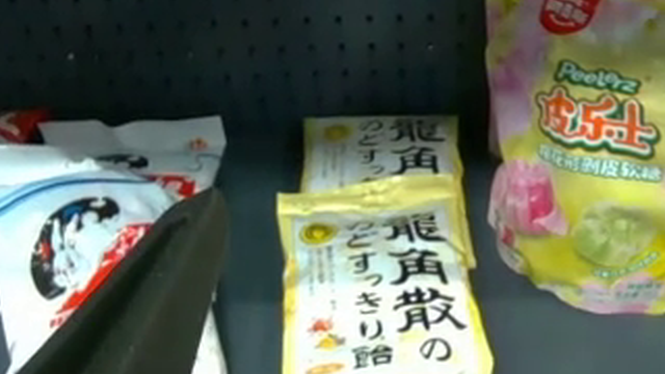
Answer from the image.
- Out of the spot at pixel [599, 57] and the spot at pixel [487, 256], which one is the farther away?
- The spot at pixel [487, 256]
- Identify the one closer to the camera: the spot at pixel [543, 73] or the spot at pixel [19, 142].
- The spot at pixel [543, 73]
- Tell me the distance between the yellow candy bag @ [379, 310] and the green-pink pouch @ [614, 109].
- 0.180 metres
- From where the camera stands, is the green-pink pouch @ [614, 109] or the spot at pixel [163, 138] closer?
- The green-pink pouch @ [614, 109]
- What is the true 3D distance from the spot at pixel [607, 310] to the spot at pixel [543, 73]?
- 0.158 metres
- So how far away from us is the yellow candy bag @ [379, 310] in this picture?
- 0.411 metres
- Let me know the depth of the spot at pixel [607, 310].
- 0.418 metres
